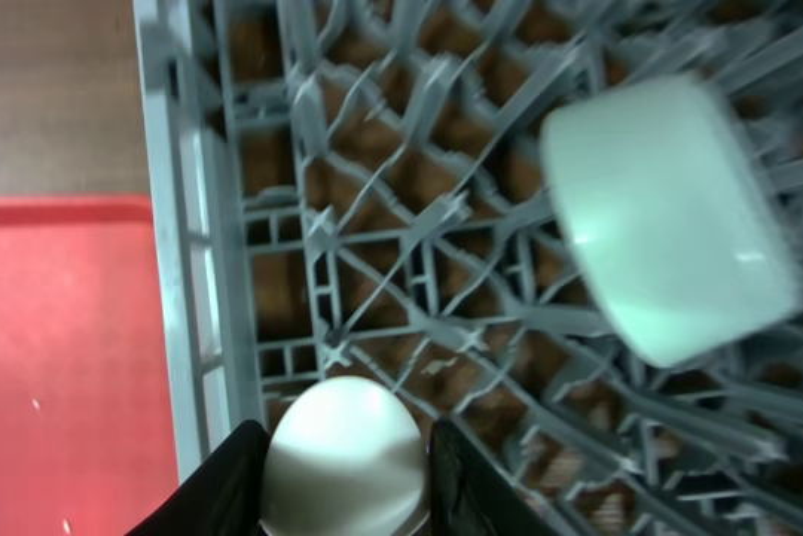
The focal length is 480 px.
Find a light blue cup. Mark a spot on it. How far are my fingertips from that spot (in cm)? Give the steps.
Where the fingertips would meet: pixel (343, 444), depth ≈ 9.5 cm
Light blue cup: pixel (678, 216), depth ≈ 14.9 cm
Forward = object depth − fingertip depth = 14.9 − 9.5 = 5.4 cm
Right of the fingertips ≈ 10.4 cm
Down from the fingertips ≈ -5.1 cm
Total distance = √(forward² + right² + down²) = √(5.4² + 10.4² + (-5.1)²) = 12.8 cm
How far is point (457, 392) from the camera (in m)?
0.266
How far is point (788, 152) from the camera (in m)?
0.259
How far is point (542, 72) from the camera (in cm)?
23.6
